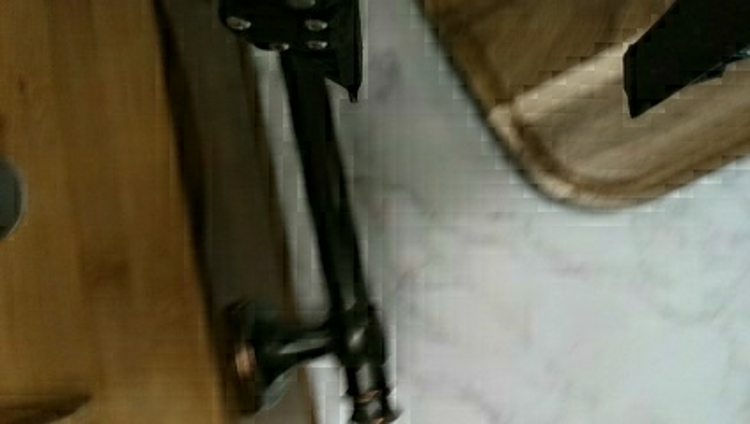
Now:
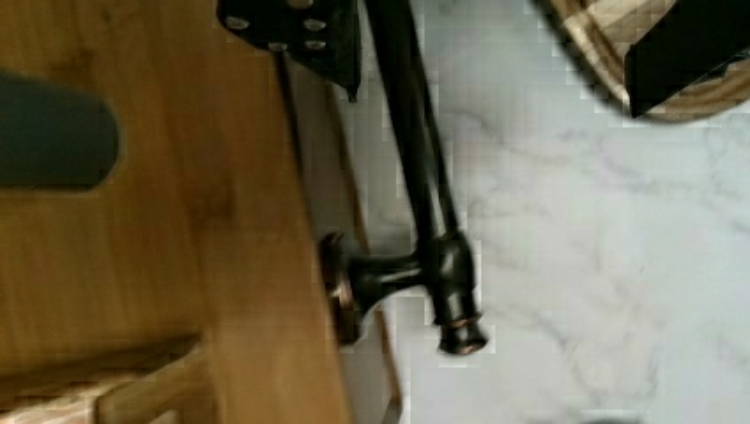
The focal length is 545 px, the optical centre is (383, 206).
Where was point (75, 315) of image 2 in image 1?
out of view
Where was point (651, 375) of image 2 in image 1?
out of view
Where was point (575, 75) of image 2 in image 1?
[504, 159]
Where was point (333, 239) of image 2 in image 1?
[234, 309]
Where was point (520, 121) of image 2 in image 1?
[452, 197]
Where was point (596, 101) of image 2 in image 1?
[526, 186]
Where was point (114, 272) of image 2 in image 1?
[6, 334]
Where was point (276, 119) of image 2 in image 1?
[176, 190]
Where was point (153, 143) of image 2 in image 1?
[56, 207]
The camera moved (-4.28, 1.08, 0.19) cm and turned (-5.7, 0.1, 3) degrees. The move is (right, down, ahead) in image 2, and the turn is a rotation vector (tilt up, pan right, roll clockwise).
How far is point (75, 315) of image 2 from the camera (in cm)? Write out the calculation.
Match in image 1: out of view, so can't triangulate
Estimated depth: about 23.3 cm
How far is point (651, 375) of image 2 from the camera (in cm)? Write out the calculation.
Match in image 1: out of view, so can't triangulate
Estimated depth: about 32.3 cm
